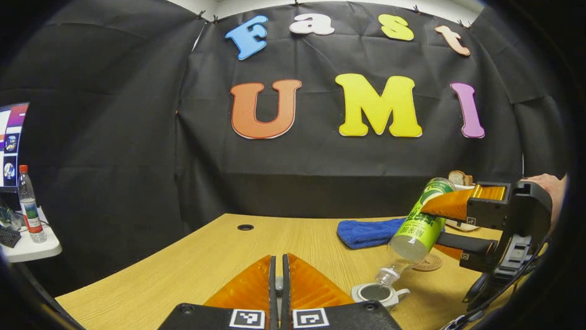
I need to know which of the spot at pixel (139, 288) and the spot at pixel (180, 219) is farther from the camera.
the spot at pixel (180, 219)
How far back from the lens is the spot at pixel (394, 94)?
0.679 meters
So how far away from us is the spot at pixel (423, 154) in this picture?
0.642 meters
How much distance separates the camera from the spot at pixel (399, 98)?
0.674 meters
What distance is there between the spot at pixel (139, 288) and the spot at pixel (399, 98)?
0.998 meters
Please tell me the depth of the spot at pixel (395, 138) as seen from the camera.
0.673 meters
